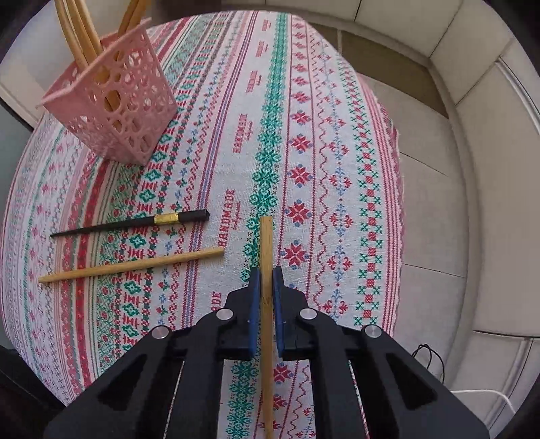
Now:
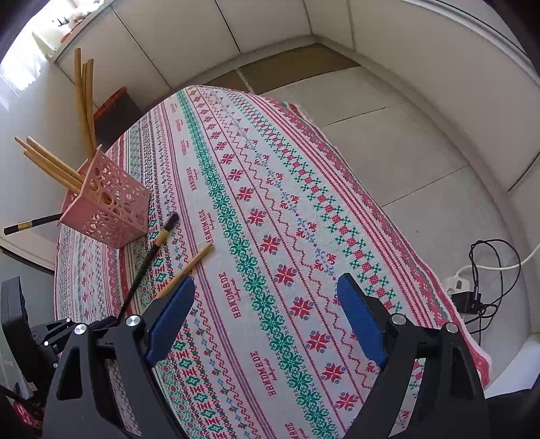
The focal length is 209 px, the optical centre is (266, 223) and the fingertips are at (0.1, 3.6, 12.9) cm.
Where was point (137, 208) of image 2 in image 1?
[149, 127]
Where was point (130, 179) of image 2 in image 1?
[161, 82]
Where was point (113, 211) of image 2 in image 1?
[112, 124]
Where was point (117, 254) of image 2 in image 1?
[98, 163]
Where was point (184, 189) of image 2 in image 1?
[223, 139]
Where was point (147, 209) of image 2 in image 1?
[162, 131]
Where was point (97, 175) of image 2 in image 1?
[117, 61]
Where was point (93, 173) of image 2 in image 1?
[112, 56]
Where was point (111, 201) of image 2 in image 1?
[118, 107]
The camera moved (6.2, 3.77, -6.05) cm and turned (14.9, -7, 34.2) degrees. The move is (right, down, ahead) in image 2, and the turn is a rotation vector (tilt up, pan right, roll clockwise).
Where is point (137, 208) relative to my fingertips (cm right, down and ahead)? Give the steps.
Same point in image 1: (149, 127)
Lens distortion: large, but it mostly cancels out here
With the camera's turn undone = (149, 127) rotated by (-14.9, 7, -34.2) degrees = (168, 253)
Shift in y = 253 - 208 = 45 px
Pixels from centre = 253 - 223 = 30 px
Depth = (focal length * move down - pixels from centre * move ahead) / shift = (209 * 3.77 - 30 * (-6.05)) / 45 = (787.93 - (-181.5)) / 45 = 969.43 / 45 = 21.5 cm
Right of the camera: about -15.4 cm
Down from the camera: about -1.7 cm
Offset = (right, down, depth) - fingertips = (-15.4, -1.7, 21.5) - (0.1, 3.6, 12.9) = (-15.5, -5.3, 8.6) cm
Would the fingertips close on that exact spot? no
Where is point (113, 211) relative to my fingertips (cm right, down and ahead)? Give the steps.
Same point in image 1: (112, 124)
Lens distortion: large, but it mostly cancels out here
With the camera's turn undone = (112, 124) rotated by (-14.9, 7, -34.2) degrees = (141, 269)
Shift in y = 269 - 211 = 58 px
Pixels from centre = 269 - 223 = 46 px
Depth = (focal length * move down - pixels from centre * move ahead) / shift = (209 * 3.77 - 46 * (-6.05)) / 58 = (787.93 - (-278.3)) / 58 = 1066.23 / 58 = 18.4 cm
Right of the camera: about -16.9 cm
Down from the camera: about -1.3 cm
Offset = (right, down, depth) - fingertips = (-16.9, -1.3, 18.4) - (0.1, 3.6, 12.9) = (-17.0, -4.9, 5.5) cm
Would the fingertips close on that exact spot? no
